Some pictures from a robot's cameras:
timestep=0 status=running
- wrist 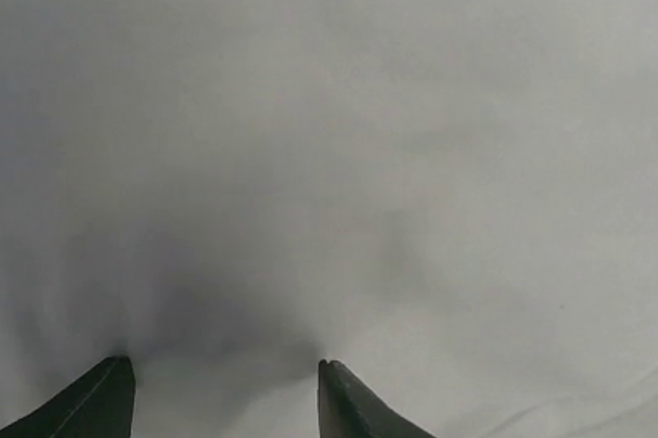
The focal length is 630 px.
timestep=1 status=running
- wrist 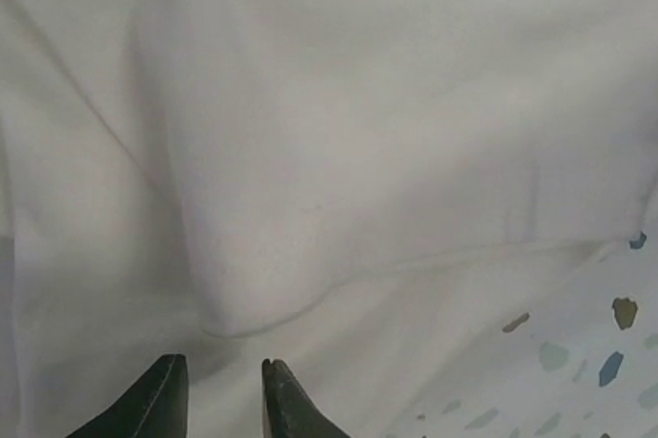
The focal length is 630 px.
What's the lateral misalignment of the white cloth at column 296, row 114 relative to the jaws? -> 1.7 centimeters to the right
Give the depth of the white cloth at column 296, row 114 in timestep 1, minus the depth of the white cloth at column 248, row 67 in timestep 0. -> 2.8 centimeters
